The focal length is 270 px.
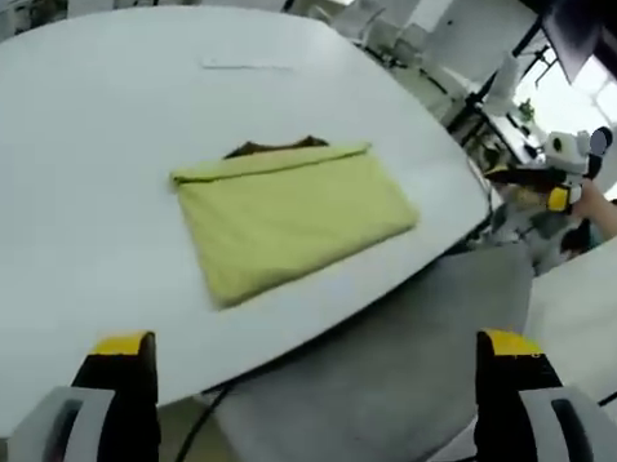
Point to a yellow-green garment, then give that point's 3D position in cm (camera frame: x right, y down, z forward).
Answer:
[292,216], at (-2.1, -2.0, 36.3)

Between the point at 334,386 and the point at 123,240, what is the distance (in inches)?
11.45

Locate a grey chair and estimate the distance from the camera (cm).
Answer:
[381,368], 30.0 cm

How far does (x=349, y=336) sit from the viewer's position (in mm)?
318

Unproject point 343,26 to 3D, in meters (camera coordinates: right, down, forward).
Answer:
(0.317, -1.872, 1.986)

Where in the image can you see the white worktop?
[32, 174]

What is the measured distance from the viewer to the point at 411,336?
0.338 meters

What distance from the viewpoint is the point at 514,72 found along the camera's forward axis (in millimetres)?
673

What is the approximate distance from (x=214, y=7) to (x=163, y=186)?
985 mm

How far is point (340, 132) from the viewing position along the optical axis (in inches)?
20.99

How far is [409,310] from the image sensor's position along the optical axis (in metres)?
0.368

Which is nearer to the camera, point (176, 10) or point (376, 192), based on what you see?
point (376, 192)

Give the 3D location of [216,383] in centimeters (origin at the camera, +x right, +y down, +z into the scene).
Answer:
(-9.0, 15.0, 22.7)

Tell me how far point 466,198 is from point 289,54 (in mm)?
638

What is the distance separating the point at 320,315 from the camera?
311 mm

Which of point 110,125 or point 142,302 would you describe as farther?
point 110,125

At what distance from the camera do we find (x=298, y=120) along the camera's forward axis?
50.4 centimetres

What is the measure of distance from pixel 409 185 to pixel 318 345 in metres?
0.378

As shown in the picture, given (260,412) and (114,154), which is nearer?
(260,412)

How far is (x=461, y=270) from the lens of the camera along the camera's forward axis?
0.415 meters
